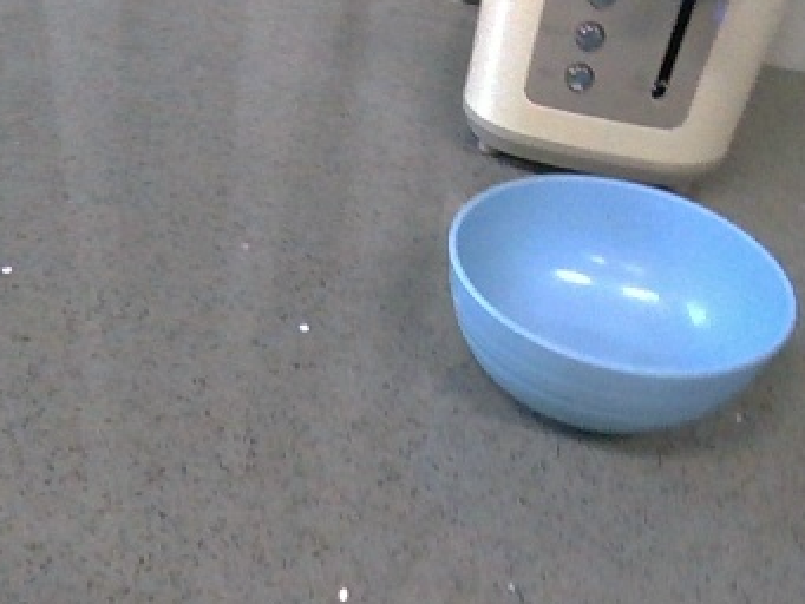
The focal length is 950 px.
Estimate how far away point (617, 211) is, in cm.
41.1
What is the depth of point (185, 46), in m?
0.59
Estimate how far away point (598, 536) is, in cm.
33.3
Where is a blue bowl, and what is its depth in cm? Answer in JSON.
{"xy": [619, 310], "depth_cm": 41.5}
